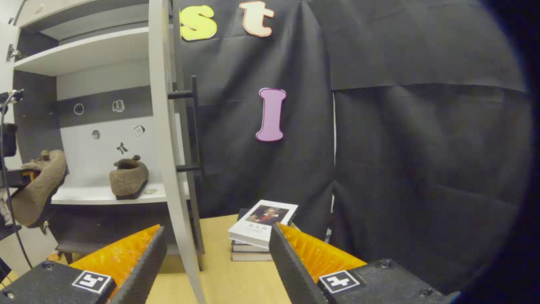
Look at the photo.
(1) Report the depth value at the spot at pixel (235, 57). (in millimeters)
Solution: Close to 981 mm.
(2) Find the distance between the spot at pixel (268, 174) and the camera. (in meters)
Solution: The camera is 1.174 m from the spot at pixel (268, 174).
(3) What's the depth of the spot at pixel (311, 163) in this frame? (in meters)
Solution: 1.235 m.
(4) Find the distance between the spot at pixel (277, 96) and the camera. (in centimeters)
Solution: Maybe 109.5 cm.
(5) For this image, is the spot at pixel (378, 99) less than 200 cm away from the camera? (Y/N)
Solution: Y
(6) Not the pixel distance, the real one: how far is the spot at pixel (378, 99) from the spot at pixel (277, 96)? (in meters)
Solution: My estimate is 0.530 m.
